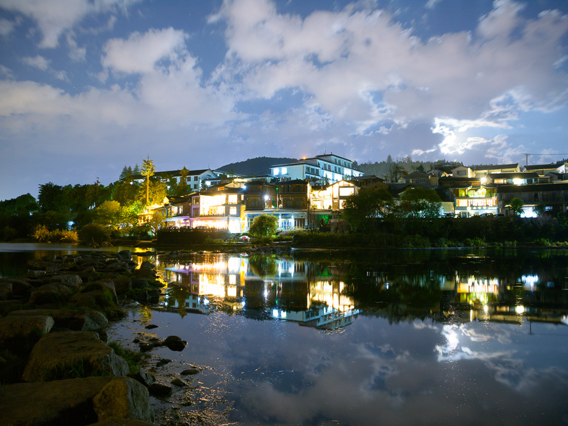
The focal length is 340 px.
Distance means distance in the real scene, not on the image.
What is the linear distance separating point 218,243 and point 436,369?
139 ft

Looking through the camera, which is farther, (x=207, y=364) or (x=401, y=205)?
(x=401, y=205)

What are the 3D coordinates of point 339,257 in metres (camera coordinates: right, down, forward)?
(5.36, 4.34, 32.59)

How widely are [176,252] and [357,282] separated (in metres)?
25.4

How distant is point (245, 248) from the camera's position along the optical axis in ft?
134

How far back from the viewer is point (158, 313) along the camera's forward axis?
1091 cm

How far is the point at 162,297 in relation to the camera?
1333 cm

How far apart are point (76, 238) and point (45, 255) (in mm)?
27741

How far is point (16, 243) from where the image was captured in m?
54.1

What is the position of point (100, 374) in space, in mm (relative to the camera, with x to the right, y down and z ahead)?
(-2704, 2391, 5094)

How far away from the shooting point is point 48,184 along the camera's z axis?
76686mm

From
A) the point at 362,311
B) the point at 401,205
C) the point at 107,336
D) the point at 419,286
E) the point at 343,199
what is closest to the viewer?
the point at 107,336

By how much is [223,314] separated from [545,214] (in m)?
62.3

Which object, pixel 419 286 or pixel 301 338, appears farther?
pixel 419 286

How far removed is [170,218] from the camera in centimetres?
6632

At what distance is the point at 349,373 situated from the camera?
646 centimetres

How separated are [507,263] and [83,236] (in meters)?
53.8

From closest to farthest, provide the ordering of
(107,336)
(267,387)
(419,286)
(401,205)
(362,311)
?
(267,387), (107,336), (362,311), (419,286), (401,205)

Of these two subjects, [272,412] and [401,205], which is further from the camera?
[401,205]

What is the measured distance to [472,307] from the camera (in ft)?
37.2

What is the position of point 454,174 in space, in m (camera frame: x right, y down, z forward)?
(39.72, -9.01, 77.68)

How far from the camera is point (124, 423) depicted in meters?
3.42

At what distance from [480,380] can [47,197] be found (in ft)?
290
